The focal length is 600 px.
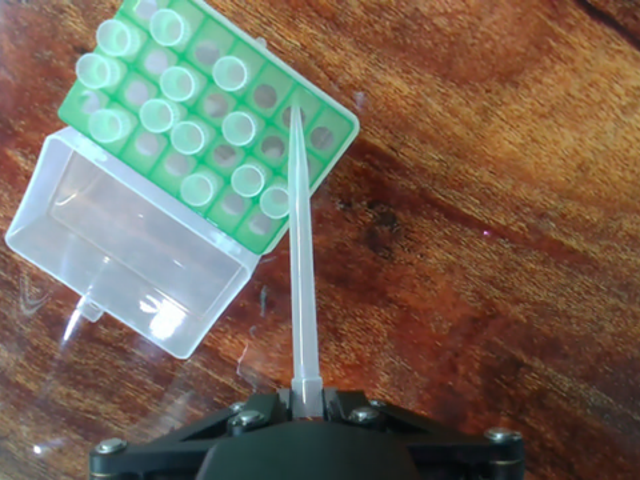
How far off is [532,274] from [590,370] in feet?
0.293

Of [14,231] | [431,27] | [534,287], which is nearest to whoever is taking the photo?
[14,231]

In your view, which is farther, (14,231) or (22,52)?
(22,52)

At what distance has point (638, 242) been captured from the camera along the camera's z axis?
43.2 centimetres

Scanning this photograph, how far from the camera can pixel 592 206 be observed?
42.7cm

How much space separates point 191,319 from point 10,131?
191 millimetres

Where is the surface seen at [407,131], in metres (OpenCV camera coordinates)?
(0.061, -0.076, 0.418)

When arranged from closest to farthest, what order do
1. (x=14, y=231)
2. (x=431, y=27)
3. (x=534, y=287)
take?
1. (x=14, y=231)
2. (x=431, y=27)
3. (x=534, y=287)

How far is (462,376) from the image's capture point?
0.463 metres

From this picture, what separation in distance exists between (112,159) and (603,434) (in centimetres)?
41.1

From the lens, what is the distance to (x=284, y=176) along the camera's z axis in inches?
11.55

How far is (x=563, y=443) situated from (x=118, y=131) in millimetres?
401

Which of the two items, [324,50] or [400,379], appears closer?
[324,50]

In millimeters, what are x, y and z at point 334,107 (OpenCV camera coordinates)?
(7, -64, 288)

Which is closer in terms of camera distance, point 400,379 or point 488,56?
point 488,56

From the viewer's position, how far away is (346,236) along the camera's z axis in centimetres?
43.8

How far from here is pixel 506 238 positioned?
0.435 meters

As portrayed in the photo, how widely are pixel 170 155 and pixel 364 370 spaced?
0.816ft

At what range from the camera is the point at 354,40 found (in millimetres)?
404

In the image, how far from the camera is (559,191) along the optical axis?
42.5cm

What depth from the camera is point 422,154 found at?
422mm

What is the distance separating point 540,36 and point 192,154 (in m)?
0.255

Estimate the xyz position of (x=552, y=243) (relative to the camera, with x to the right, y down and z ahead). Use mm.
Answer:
(167, 2, 434)
